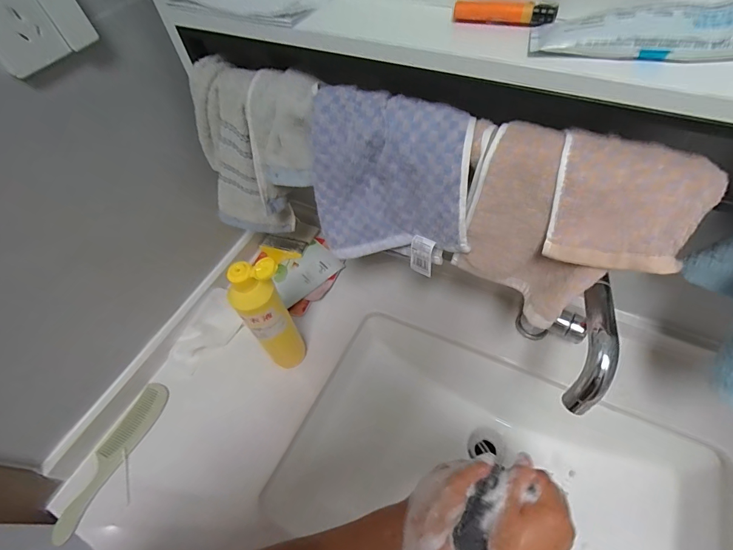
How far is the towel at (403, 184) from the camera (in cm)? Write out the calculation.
Endpoints: (352, 86), (352, 258)
Real size ≈ 18.7 cm
Apparent size = 258 - 86 = 172 px
Focal length ≈ 370 px
Depth = focal length * real size / apparent size = 370 * 18.7 / 172 = 40.2 cm
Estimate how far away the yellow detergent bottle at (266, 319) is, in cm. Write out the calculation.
Endpoints: (244, 261), (283, 368)
Real size ≈ 14.4 cm
Apparent size = sqrt((283 - 244)^2 + (368 - 261)^2) = 114 px
Depth = focal length * real size / apparent size = 370 * 14.4 / 114 = 46.7 cm
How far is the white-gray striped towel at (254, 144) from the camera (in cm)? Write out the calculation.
Endpoints: (256, 70), (256, 232)
Real size ≈ 21.1 cm
Apparent size = 232 - 70 = 162 px
Depth = focal length * real size / apparent size = 370 * 21.1 / 162 = 48.2 cm
